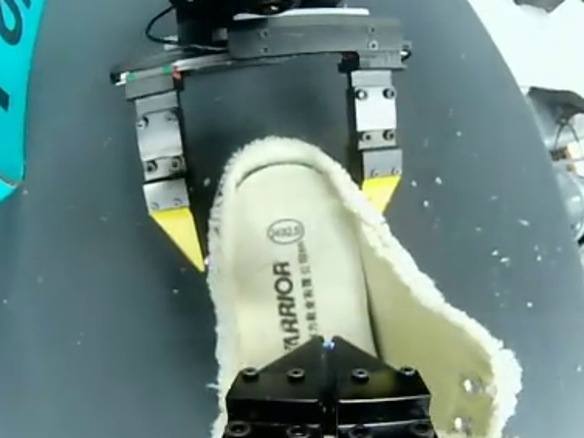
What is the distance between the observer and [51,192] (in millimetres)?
171

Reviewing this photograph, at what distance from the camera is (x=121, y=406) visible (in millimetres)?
153

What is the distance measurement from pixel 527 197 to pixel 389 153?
0.158 m

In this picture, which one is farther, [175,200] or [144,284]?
[144,284]

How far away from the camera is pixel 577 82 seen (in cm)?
135.5

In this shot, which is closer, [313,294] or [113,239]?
[313,294]

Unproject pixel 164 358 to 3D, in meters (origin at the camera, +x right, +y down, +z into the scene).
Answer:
(-0.073, 0.077, 0.163)

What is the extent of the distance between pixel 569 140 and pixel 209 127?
117.3cm

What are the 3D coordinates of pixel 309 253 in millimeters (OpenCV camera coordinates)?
(8, 16, 151)

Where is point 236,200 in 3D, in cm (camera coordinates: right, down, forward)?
(-2.6, -0.9, 15.0)

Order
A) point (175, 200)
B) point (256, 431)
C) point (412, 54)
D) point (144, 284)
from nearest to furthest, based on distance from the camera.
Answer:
point (256, 431)
point (175, 200)
point (144, 284)
point (412, 54)

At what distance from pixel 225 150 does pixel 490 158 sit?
0.193m

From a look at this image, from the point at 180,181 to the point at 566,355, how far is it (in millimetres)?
326

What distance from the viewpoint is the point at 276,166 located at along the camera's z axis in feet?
0.503

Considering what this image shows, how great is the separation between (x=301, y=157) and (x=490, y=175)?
0.513ft

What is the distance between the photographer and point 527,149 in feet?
0.741

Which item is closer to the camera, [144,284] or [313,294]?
[313,294]

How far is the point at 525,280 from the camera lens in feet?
0.660

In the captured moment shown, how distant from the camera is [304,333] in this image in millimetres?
142

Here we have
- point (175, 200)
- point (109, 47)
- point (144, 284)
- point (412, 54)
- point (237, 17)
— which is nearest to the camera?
point (237, 17)

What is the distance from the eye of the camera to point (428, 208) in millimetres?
199

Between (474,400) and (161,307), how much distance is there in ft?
0.519

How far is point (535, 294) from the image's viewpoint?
0.658 feet
